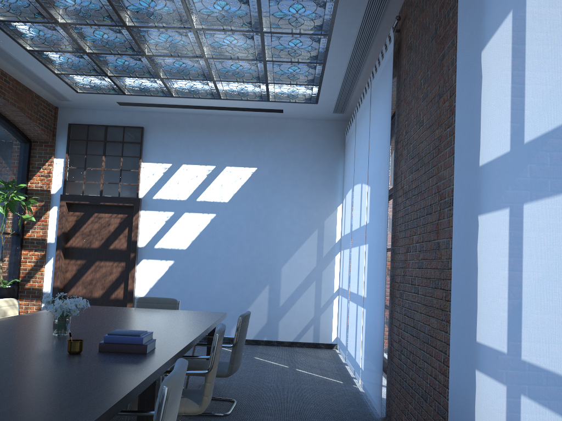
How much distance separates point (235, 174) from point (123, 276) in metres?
2.66

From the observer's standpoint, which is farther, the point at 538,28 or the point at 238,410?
the point at 238,410

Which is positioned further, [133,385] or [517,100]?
[133,385]

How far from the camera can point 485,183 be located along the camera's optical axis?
92.6 inches

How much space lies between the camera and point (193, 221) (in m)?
8.51

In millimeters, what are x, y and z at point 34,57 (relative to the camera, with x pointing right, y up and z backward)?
(-3313, 2313, -6531)

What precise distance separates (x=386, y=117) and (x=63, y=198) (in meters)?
6.03

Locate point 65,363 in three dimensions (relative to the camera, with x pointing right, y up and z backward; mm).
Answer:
(-1153, -717, -2603)

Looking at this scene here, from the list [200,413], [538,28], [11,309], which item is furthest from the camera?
[11,309]

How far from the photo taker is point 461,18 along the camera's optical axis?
2.81m

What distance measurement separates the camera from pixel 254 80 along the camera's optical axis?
6968 mm

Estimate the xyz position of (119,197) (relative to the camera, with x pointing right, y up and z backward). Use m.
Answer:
(-2.82, 0.57, -8.48)

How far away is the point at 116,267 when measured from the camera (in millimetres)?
8515

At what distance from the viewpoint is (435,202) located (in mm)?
3394

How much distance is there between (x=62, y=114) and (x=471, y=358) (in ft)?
27.4

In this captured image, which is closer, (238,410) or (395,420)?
(395,420)

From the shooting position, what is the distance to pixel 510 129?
6.93ft

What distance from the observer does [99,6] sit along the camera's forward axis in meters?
5.13

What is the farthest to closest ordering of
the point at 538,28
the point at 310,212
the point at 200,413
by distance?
the point at 310,212, the point at 200,413, the point at 538,28

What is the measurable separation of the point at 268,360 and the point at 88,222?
4.09 meters

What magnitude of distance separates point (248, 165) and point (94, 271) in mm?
3274

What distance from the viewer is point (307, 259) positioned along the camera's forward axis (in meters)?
8.44

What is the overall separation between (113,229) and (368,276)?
502 centimetres
